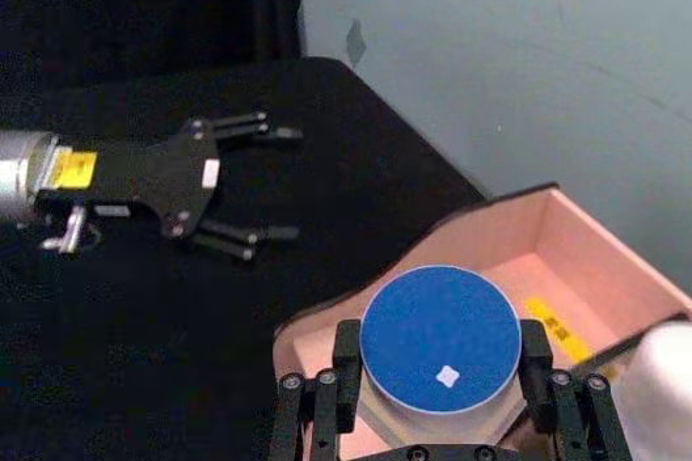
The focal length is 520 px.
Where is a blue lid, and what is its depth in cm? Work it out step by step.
Position in the image: (441, 333)
Edges: (361, 339), (519, 339)
Size in the image = 519 - 361 = 158 px
Actual size: about 4.5 cm
Depth = focal length * actual size / size in the image = 520 * 4.5 / 158 = 14.8 cm
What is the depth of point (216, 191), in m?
0.320
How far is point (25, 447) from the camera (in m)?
0.307
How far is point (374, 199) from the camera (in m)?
0.535
